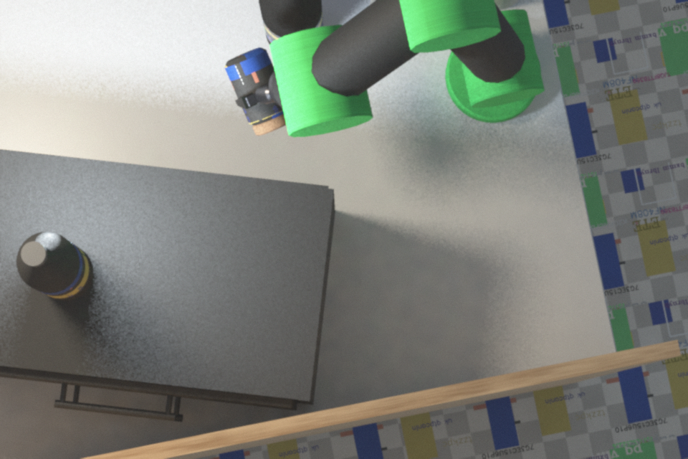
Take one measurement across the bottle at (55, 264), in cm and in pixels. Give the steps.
True size ≈ 7.2 cm
Opposite edges: (42, 292), (68, 240)
Apparent size = √((68 - 42)² + (292 - 240)²) = 58 px
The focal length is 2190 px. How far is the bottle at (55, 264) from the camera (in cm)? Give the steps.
Distance from the camera = focal length × true size / apparent size = 2190 × 7.2 / 58 = 271.9 cm
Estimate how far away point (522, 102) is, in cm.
323.9
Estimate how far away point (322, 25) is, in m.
3.234
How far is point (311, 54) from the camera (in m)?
2.691
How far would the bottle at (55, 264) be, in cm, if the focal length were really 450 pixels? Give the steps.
Distance from the camera = focal length × true size / apparent size = 450 × 7.2 / 58 = 55.9 cm
